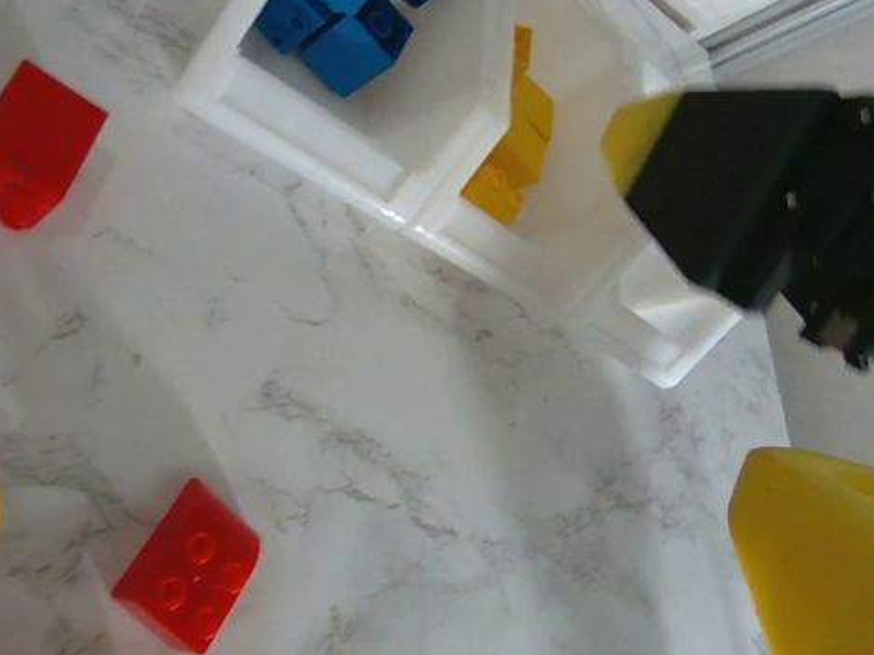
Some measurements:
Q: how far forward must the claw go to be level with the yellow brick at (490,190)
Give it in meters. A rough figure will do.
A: Roughly 0.29 m.
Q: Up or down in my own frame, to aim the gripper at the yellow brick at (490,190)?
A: It's down.
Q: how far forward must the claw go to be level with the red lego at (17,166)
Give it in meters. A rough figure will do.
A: Roughly 0.14 m.
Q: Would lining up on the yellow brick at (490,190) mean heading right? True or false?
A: True
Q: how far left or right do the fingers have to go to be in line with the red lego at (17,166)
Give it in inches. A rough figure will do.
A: Approximately 4 in left.
